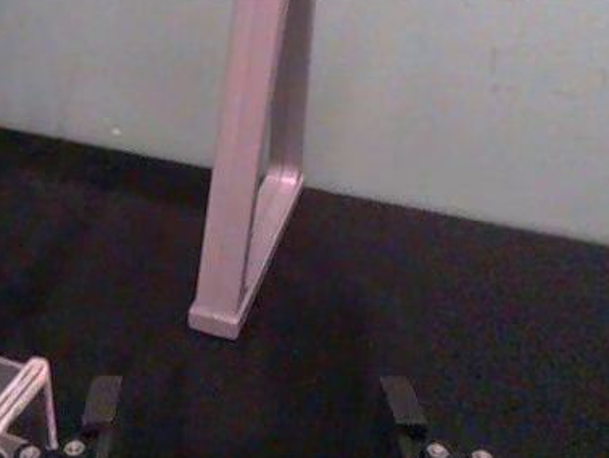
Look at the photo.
If you measured straight from the spot at (x=91, y=433) to the spot at (x=160, y=16) with a ruler, what would you get? ~35.0 cm
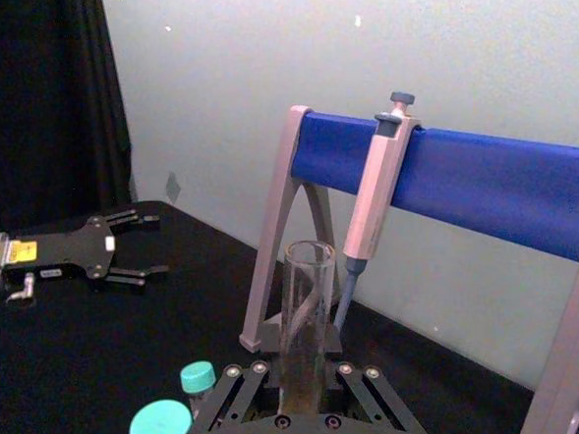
If you measured straight from the spot at (x=346, y=323) to the tube at pixel (x=306, y=320) with a ruler, what would you get? ~39.9 cm
